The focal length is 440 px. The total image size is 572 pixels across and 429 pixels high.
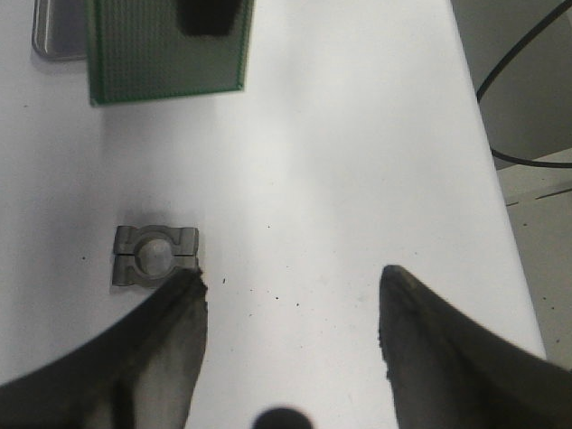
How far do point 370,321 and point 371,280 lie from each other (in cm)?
2.6

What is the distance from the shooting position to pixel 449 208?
30.9cm

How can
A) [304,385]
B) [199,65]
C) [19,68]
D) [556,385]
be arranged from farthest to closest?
[19,68] > [304,385] > [199,65] > [556,385]

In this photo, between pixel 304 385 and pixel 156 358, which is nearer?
pixel 156 358

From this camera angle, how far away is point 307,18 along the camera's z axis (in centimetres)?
34.9

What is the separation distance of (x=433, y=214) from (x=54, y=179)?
0.264m

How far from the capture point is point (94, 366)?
0.246ft

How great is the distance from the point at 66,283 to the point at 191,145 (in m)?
0.123

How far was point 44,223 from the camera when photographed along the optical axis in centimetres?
30.3

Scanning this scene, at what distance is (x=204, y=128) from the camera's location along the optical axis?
0.323 meters

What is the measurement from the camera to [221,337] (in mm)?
286

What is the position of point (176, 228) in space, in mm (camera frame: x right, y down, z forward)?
(-72, 9, 294)

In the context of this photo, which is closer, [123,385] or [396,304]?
[123,385]

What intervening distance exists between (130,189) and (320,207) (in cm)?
13.3

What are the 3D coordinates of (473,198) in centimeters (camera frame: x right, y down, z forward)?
(13.1, -1.1, 31.1)

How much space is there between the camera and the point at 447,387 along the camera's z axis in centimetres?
8.0

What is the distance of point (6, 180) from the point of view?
311mm

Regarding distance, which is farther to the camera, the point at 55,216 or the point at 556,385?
the point at 55,216

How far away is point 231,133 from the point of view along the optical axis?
322 millimetres

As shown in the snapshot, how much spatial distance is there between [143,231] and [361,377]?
16.7 cm

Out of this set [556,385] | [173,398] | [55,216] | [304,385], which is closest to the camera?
[556,385]

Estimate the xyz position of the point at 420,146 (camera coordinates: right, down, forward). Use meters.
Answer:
(0.098, -0.049, 0.320)

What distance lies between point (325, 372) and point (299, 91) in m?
0.198
